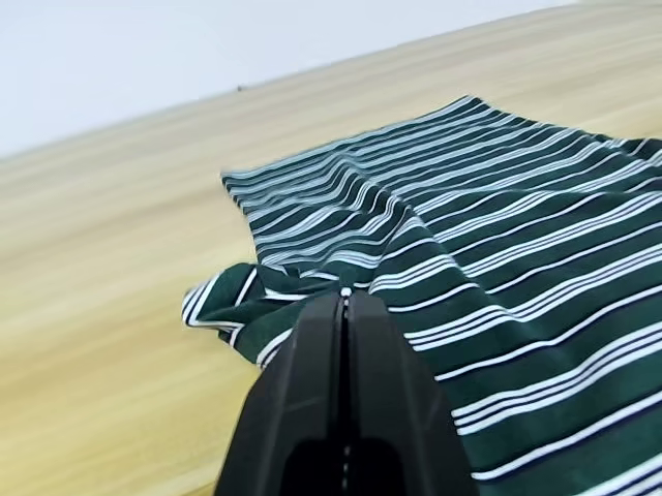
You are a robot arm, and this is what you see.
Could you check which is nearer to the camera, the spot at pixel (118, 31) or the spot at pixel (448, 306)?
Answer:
Of the spot at pixel (118, 31) and the spot at pixel (448, 306), the lower depth value goes to the spot at pixel (448, 306).
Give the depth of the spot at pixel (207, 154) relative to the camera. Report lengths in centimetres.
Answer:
Along the camera's viewing axis, the spot at pixel (207, 154) is 38 cm out.
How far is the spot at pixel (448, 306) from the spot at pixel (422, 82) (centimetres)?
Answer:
The spot at pixel (422, 82) lies at a distance from the spot at pixel (448, 306) of about 43 cm.
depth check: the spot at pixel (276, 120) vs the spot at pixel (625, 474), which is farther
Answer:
Of the spot at pixel (276, 120) and the spot at pixel (625, 474), the one with the larger depth is the spot at pixel (276, 120).
